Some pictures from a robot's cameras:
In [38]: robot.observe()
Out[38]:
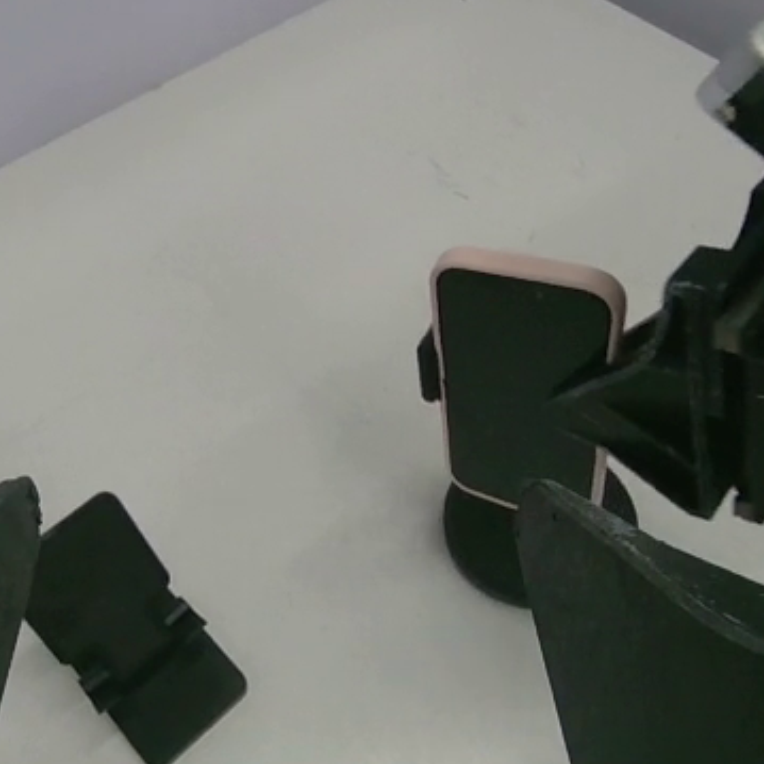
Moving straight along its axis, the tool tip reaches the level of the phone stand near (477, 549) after 161 mm.
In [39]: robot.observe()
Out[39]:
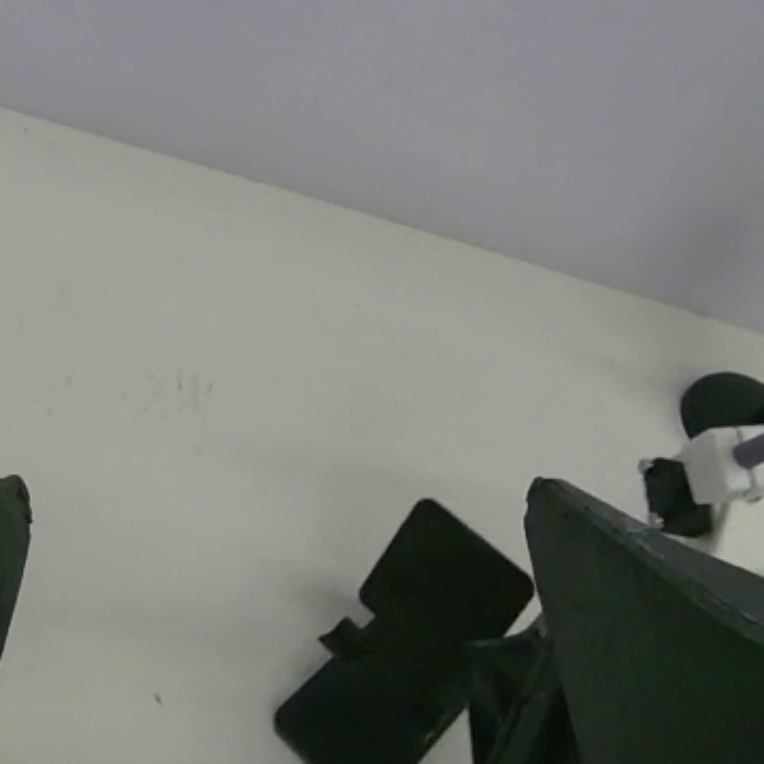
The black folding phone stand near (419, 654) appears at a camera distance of 398 mm.
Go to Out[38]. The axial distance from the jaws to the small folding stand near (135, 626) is 100 mm.
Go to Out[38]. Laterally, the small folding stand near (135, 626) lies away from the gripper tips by 75 mm left.
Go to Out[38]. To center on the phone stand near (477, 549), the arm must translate right.
